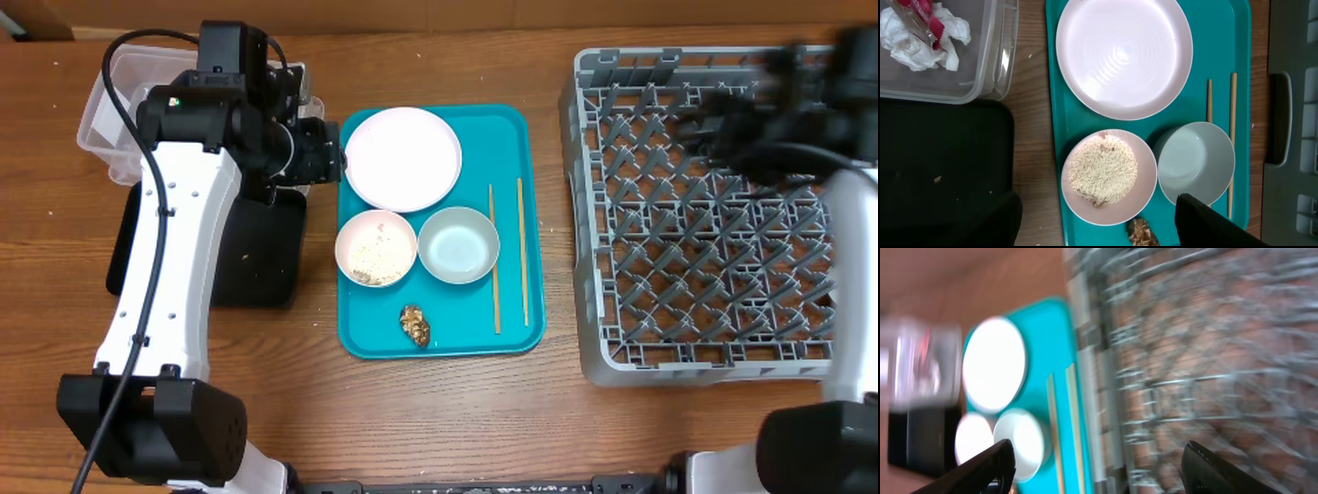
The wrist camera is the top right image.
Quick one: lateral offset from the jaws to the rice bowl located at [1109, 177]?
1.4 centimeters right

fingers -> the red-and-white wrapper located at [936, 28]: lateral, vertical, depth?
14.1 centimeters left, 6.2 centimeters up, 13.7 centimeters forward

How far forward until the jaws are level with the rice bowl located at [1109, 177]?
16.7 centimeters

